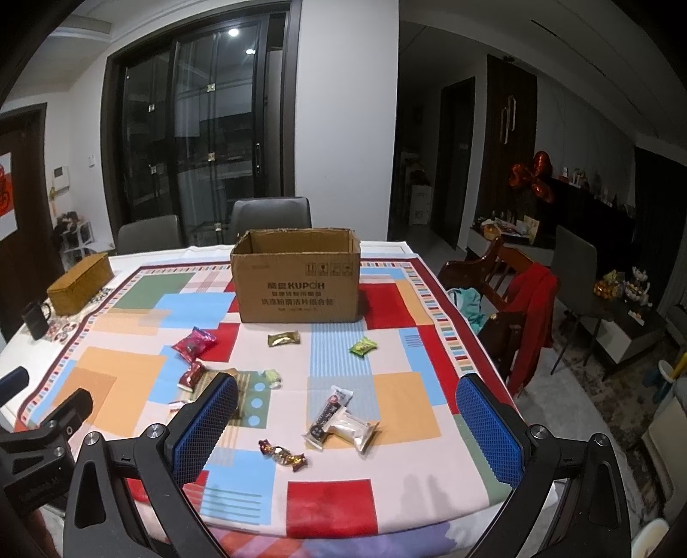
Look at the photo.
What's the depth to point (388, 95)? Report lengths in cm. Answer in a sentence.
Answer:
Along the camera's viewing axis, point (388, 95) is 123.7 centimetres out.
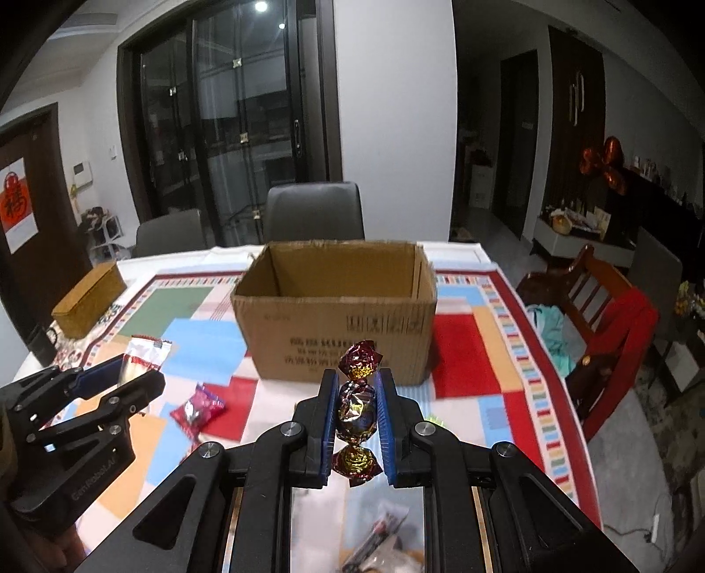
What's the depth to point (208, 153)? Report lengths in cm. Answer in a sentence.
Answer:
Along the camera's viewing axis, point (208, 153) is 135.5 centimetres out.
